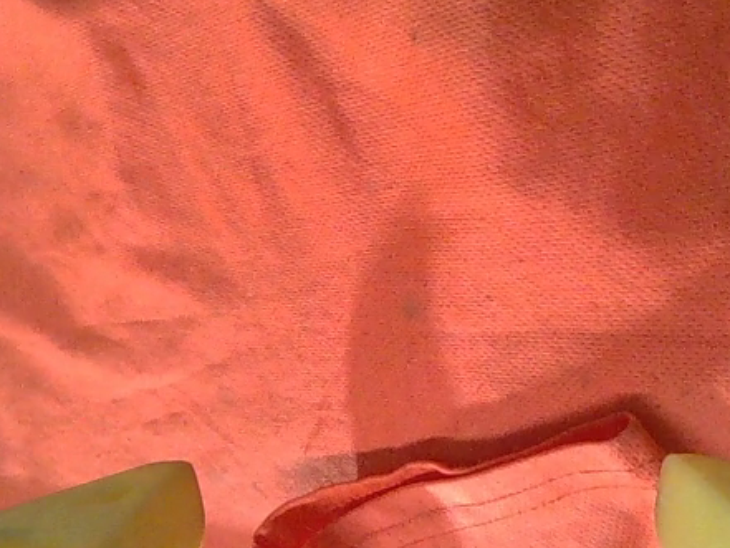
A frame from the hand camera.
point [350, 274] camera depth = 7.5 inches.
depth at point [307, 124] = 7.1 inches.
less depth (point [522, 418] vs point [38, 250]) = Point [522, 418].
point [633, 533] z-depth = 6.7 inches.
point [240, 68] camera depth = 7.3 inches.
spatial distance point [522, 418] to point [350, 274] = 2.5 inches.
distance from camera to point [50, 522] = 3.1 inches.
